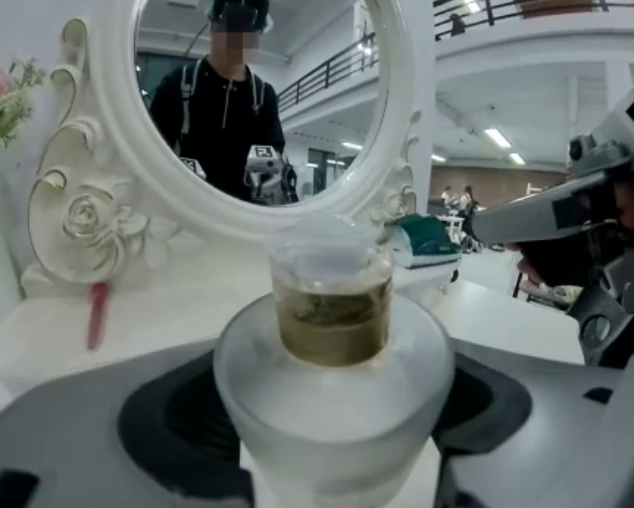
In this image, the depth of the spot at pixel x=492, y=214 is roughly 5.2 in.
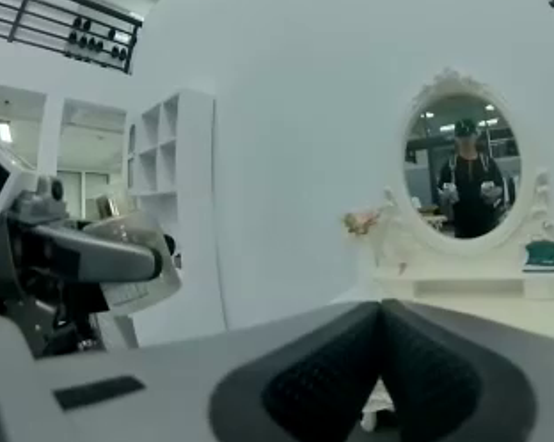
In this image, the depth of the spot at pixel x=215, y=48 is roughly 74.4 in.
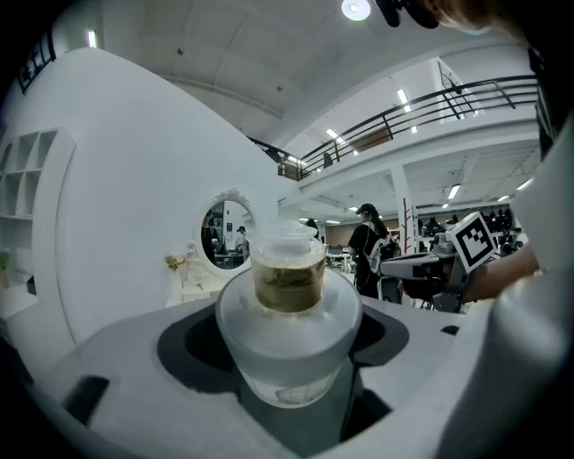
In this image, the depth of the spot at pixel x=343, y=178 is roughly 109.1 in.
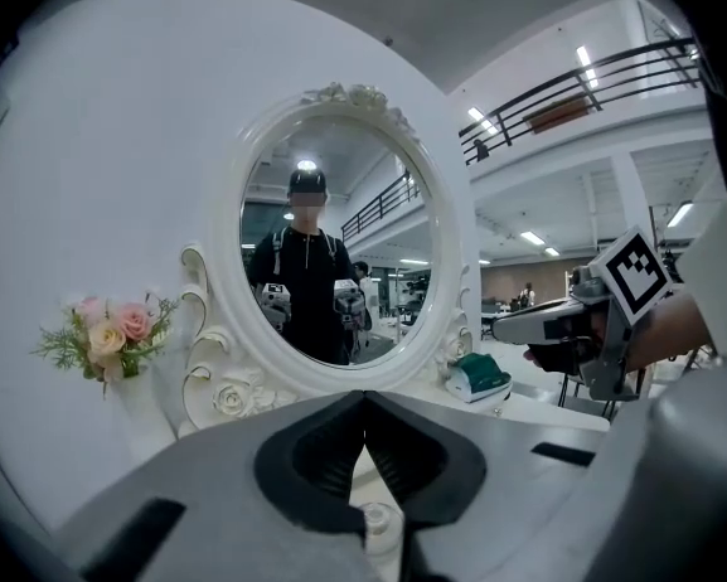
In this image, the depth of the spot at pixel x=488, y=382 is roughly 14.5 in.
